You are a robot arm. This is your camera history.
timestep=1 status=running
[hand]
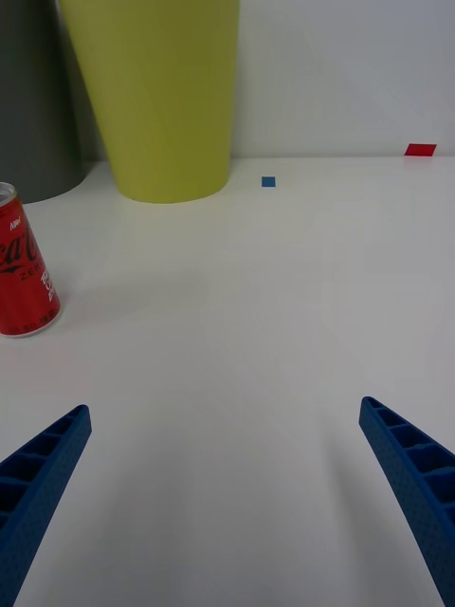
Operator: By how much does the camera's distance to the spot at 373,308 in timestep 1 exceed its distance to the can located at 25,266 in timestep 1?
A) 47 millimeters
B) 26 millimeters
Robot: A)
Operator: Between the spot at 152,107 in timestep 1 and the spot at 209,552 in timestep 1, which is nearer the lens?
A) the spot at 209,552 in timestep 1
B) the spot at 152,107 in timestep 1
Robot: A)
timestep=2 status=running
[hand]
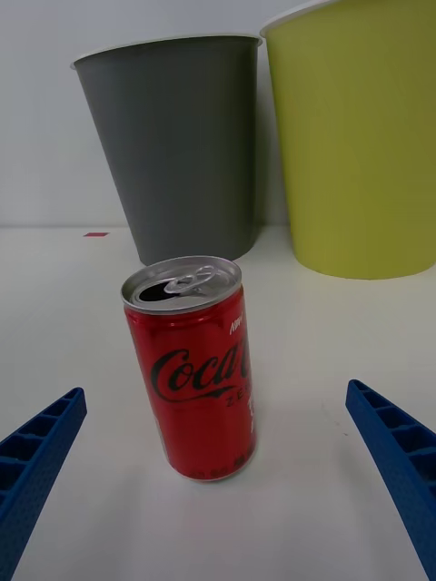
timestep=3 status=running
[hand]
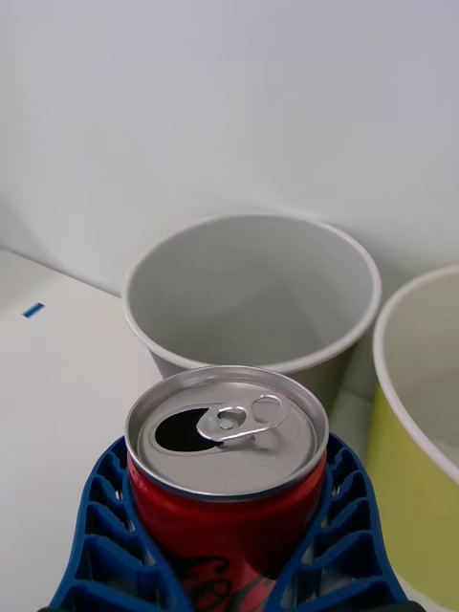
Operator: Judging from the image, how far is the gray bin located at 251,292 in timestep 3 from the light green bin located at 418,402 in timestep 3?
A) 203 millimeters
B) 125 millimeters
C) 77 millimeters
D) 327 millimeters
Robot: A)
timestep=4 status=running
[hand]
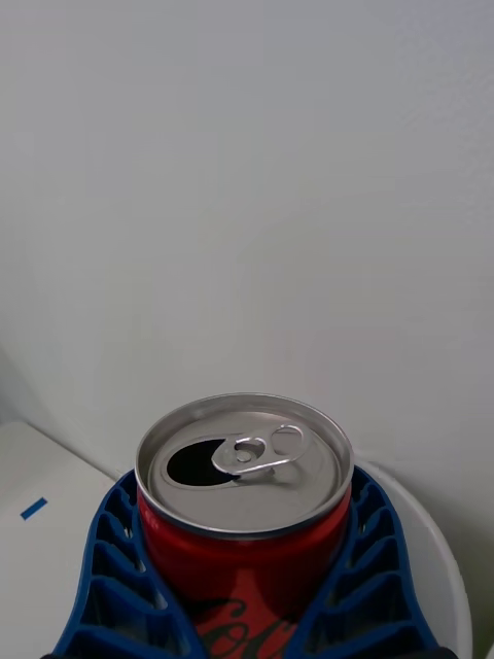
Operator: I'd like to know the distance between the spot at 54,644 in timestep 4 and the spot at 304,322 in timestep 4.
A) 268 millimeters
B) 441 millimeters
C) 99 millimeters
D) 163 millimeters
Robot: B)
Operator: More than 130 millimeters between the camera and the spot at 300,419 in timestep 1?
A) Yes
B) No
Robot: A)
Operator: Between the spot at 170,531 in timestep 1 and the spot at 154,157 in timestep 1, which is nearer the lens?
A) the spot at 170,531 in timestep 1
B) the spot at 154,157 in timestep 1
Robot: A)
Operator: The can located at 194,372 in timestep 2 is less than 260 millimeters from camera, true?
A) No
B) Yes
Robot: B)
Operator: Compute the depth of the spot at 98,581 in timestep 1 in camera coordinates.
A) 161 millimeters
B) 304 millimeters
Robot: A)
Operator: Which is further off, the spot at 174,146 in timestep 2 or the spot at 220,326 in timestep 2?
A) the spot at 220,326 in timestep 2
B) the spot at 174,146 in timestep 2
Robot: B)
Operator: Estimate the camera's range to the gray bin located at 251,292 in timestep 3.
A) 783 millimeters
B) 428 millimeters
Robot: B)
